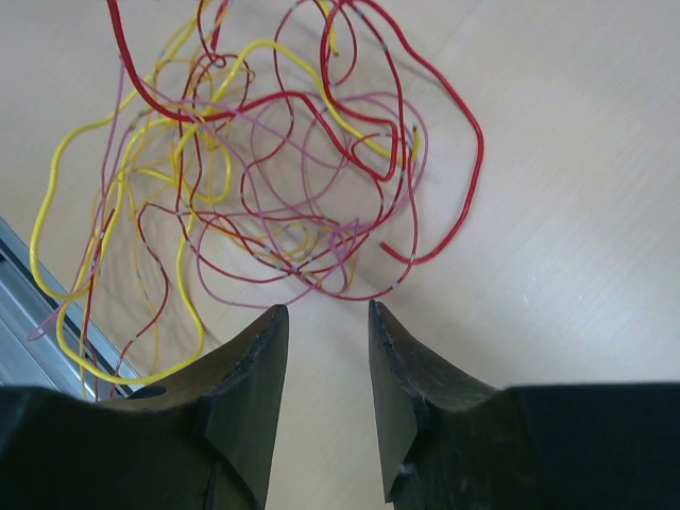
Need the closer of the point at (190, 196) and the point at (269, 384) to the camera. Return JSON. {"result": "point at (269, 384)"}
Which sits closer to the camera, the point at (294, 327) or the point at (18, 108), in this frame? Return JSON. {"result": "point at (294, 327)"}
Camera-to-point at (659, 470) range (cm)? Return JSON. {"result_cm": 3.0}
